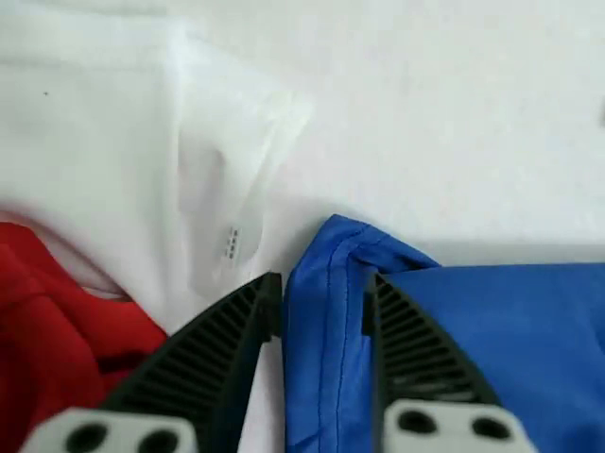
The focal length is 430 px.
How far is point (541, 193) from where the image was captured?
0.156 meters

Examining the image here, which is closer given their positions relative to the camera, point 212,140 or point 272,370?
point 212,140

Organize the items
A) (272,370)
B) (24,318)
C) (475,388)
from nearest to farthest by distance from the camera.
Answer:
1. (475,388)
2. (24,318)
3. (272,370)

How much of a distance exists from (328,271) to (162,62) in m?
0.087

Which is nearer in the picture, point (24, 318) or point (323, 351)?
point (24, 318)

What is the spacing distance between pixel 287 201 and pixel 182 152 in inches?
1.66

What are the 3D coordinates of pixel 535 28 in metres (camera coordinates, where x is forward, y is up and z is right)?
(0.144, 0.067, 0.079)

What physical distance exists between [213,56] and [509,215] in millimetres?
119

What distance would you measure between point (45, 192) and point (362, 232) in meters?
0.104

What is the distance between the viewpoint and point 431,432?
0.074m

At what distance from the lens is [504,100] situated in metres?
0.149

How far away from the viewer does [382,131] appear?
0.153 m

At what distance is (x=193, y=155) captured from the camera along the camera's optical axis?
137 millimetres

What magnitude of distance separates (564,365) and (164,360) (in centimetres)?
13.7

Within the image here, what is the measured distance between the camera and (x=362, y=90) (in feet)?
0.491

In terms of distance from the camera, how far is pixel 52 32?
0.136 metres

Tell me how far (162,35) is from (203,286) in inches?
3.28

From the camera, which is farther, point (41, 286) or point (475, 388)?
point (41, 286)

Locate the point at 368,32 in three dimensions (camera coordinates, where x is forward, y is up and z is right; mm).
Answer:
(145, 66, 22)

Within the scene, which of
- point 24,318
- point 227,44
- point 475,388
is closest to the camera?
point 475,388

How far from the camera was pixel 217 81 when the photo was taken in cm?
14.1

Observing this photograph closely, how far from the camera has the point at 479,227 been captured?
6.28 inches

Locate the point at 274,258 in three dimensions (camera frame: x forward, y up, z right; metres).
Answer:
(0.164, -0.012, -0.011)
